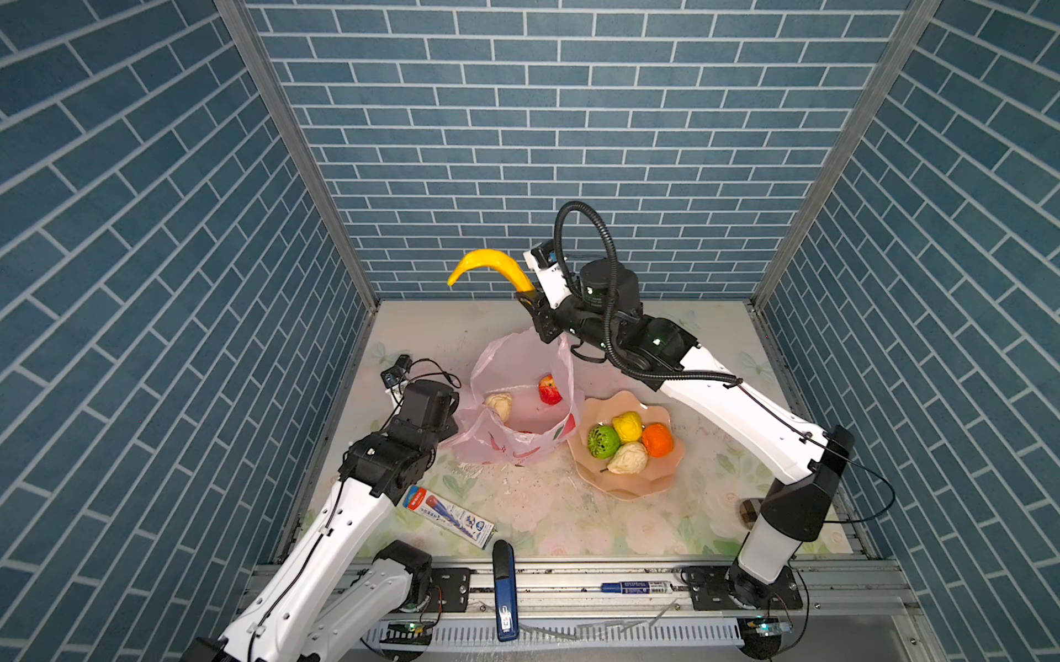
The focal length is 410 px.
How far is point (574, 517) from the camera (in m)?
0.839
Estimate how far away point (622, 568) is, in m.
0.787
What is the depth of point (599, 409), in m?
0.951
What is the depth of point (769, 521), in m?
0.500
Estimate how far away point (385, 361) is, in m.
1.093
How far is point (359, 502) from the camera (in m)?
0.467
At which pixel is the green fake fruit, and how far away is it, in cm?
(604, 442), 86.9 cm
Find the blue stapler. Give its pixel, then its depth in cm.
(505, 597), 71.3 cm
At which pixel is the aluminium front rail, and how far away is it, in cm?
(630, 588), 74.4 cm
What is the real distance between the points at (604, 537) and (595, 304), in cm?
54.2
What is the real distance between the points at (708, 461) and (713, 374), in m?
0.520
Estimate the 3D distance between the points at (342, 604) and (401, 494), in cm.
17.5
